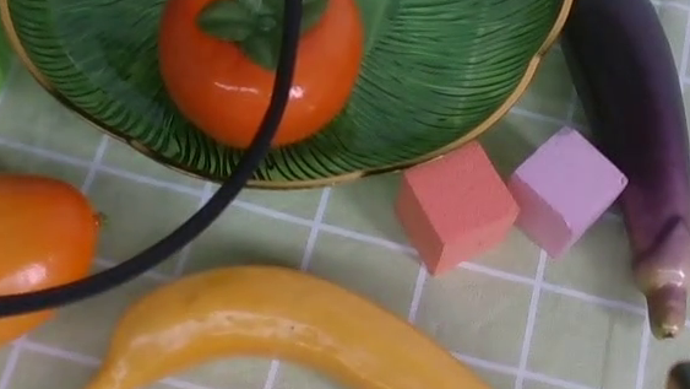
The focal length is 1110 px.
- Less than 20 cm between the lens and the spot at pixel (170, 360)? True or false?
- false
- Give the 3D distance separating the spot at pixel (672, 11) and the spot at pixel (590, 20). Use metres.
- 0.070 m
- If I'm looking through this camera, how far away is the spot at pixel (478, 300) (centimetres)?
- 45.8 cm
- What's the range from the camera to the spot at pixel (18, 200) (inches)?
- 16.0 in
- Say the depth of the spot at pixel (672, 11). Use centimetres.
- 52.7 cm
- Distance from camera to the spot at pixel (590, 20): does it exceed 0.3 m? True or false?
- true
